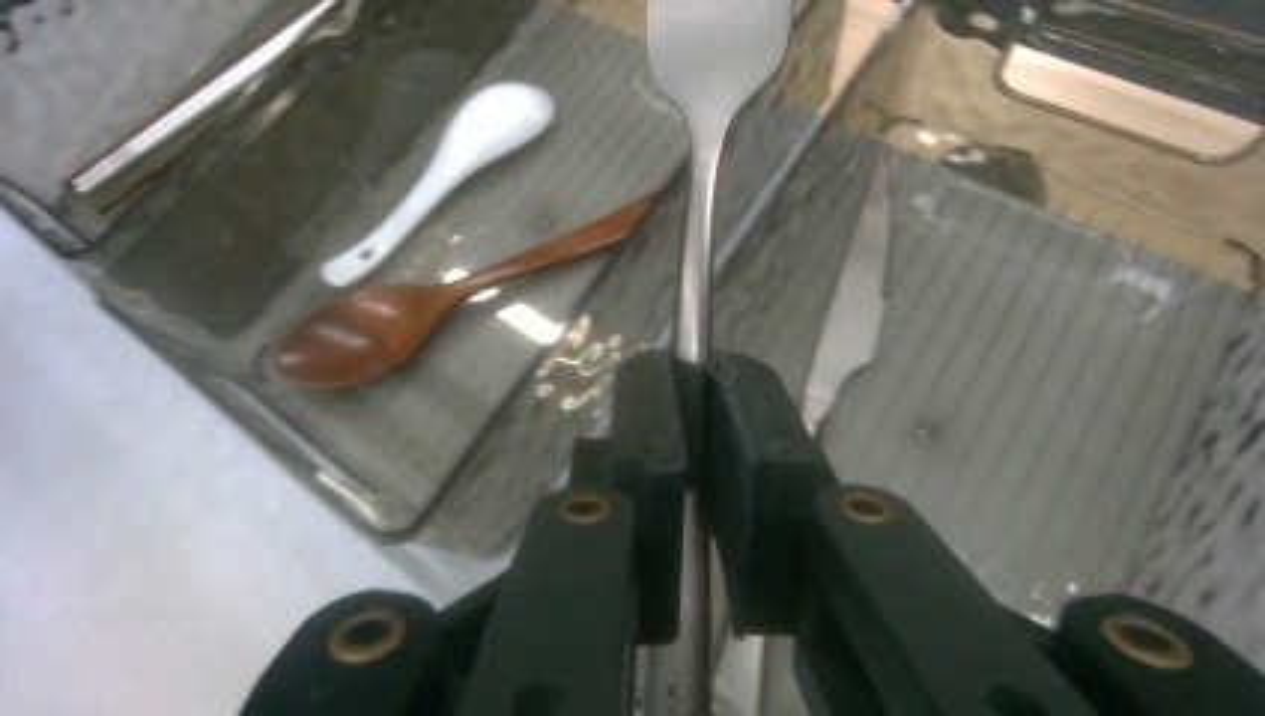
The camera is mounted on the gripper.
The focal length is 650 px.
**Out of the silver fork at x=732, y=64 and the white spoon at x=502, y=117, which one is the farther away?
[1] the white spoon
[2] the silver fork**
1

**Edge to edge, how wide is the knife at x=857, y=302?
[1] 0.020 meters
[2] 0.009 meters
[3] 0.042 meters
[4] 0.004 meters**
1

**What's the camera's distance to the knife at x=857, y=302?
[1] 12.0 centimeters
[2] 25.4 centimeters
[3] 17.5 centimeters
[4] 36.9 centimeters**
2

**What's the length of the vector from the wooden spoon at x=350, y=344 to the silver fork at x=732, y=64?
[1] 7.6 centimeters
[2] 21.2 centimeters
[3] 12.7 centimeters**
2

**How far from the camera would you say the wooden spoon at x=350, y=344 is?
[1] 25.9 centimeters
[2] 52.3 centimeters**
1

